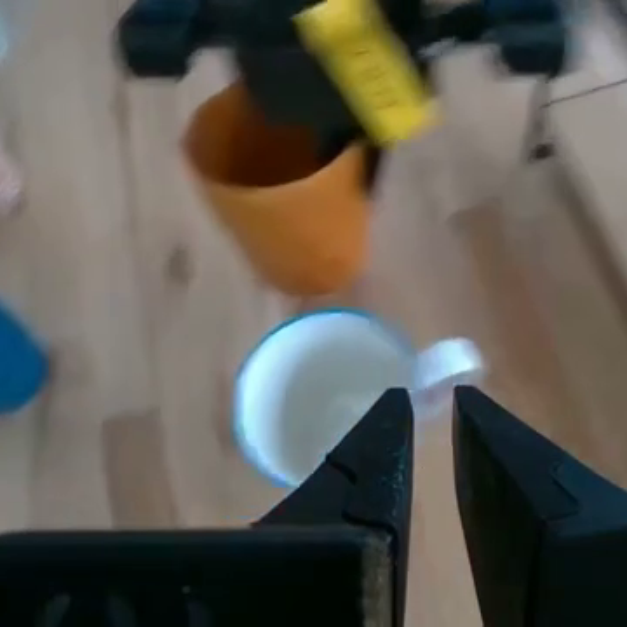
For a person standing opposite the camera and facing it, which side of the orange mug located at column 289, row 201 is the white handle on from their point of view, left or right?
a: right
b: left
b
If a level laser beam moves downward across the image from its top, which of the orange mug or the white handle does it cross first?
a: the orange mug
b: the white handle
a
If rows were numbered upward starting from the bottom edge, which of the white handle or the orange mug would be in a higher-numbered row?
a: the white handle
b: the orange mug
b
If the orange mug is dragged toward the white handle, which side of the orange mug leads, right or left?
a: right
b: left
a
